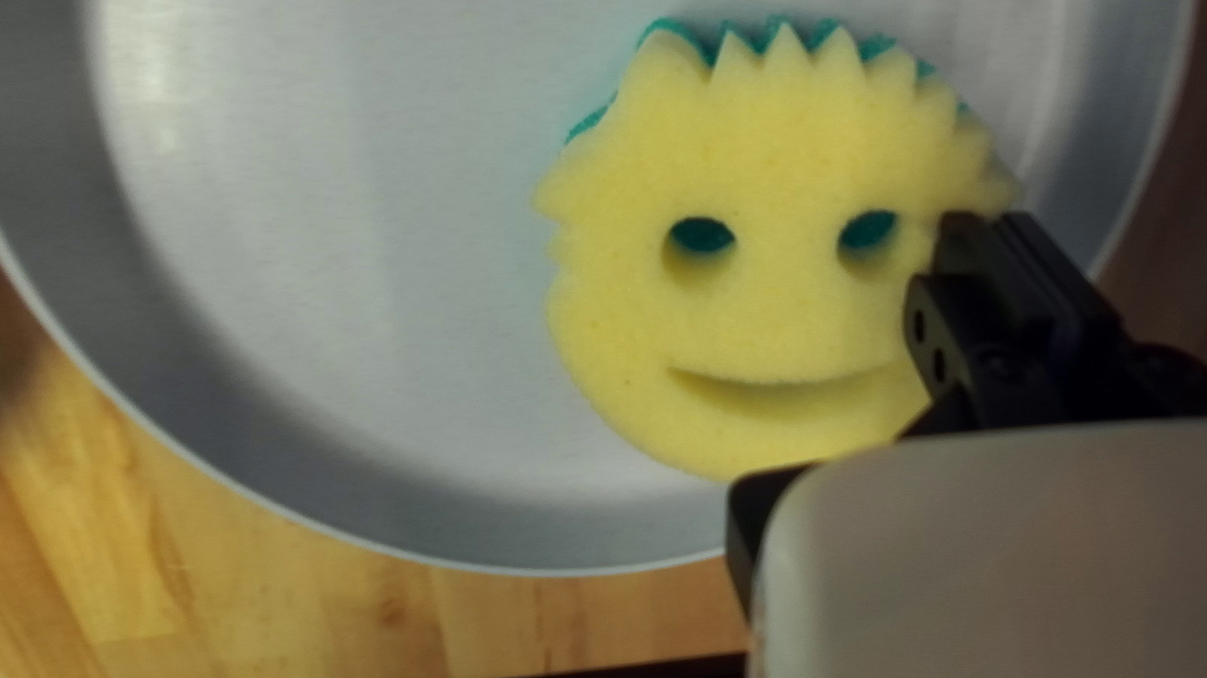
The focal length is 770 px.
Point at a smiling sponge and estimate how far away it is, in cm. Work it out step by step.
Position in the image: (745, 193)
Edge pixels: (660, 460), (846, 31)
Apparent span = sqrt((846 - 660)^2 + (460 - 31)^2) = 468 px
Real span ≈ 9.6 cm
Depth = focal length * real span / apparent span = 770 * 9.6 / 468 = 15.8 cm
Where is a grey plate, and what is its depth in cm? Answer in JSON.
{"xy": [300, 70], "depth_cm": 16.6}
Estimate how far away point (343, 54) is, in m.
0.17
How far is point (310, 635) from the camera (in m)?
0.25
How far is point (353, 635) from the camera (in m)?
0.26
